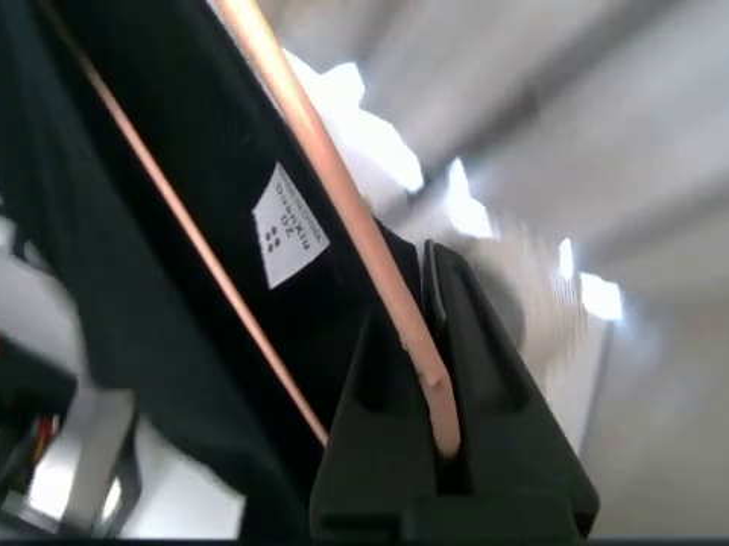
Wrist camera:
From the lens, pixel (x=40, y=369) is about 745 millimeters away.
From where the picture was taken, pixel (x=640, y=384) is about 1343 millimeters away.
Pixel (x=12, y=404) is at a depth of 742 millimeters.
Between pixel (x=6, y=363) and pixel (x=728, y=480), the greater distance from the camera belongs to pixel (x=728, y=480).
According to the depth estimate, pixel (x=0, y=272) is 772 millimeters from the camera.
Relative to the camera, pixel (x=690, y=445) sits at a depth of 1155 millimeters.
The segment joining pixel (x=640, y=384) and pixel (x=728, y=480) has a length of 328 millimeters.
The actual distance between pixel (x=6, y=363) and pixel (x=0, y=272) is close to 145 millimeters.
